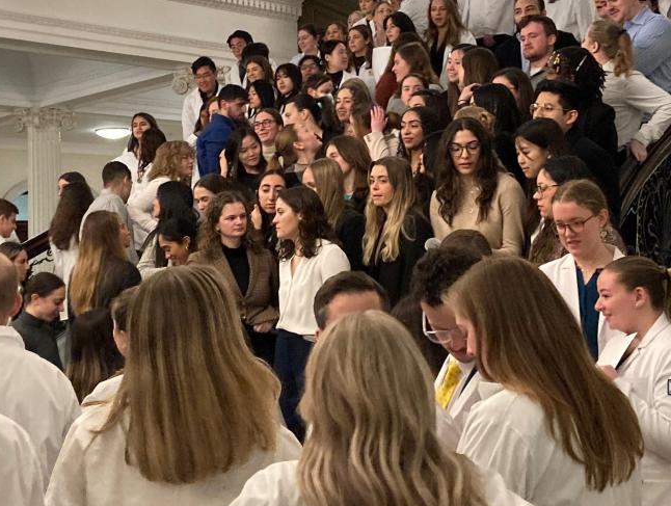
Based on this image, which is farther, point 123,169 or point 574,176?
point 123,169

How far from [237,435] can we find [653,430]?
144cm

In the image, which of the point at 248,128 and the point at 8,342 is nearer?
the point at 8,342

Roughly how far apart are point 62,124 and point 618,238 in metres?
13.7

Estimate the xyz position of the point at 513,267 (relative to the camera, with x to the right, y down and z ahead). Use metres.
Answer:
(0.36, 0.03, 2.45)

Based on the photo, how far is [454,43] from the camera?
327 inches

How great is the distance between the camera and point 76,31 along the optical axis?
41.1 feet

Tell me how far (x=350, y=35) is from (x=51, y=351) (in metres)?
5.24

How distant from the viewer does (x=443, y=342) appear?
11.2 ft

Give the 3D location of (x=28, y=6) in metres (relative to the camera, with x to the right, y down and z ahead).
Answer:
(-3.17, -2.55, 12.10)

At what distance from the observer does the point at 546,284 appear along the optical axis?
8.13 feet

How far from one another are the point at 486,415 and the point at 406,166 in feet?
10.9

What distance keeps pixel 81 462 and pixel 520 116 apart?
13.9 feet

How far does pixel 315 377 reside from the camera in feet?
6.65

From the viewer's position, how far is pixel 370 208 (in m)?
5.78

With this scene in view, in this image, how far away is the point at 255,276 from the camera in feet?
20.2

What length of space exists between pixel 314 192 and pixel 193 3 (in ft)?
28.8

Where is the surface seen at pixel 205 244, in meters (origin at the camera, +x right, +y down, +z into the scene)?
(-0.69, -0.04, 6.28)

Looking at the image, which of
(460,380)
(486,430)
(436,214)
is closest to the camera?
(486,430)

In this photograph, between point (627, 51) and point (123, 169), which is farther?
point (123, 169)

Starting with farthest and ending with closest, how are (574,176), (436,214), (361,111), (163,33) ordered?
(163,33), (361,111), (436,214), (574,176)

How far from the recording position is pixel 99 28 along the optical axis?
12798 mm

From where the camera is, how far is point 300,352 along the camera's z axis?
5576 mm
